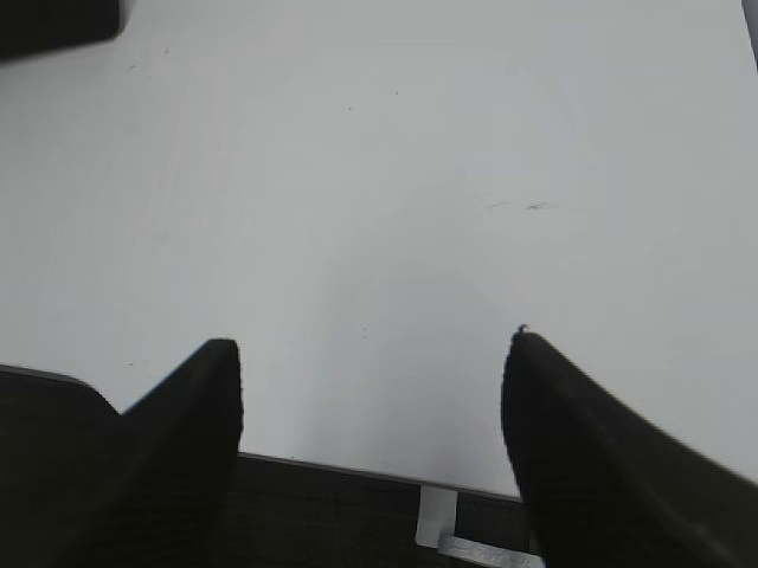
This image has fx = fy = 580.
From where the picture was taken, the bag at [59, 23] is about 388 millimetres away.
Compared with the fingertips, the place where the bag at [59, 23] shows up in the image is higher.
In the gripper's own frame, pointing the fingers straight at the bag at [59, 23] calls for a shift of 203 millimetres left and 57 millimetres up.
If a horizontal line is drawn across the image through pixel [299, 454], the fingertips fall above it.
